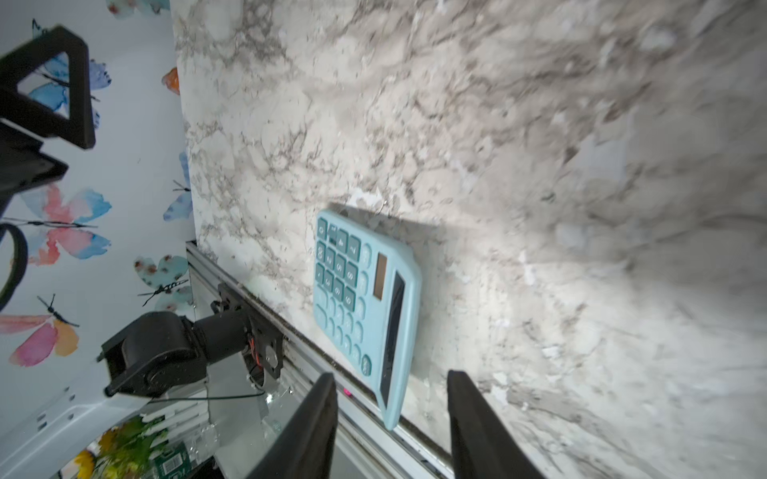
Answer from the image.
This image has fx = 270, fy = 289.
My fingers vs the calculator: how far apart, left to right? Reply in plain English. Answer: The horizontal offset in the image from the tool tip to the calculator is 15 mm left.
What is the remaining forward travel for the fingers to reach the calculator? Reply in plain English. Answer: The calculator lies ahead of the gripper tips, along the gripper axis, by 111 mm.
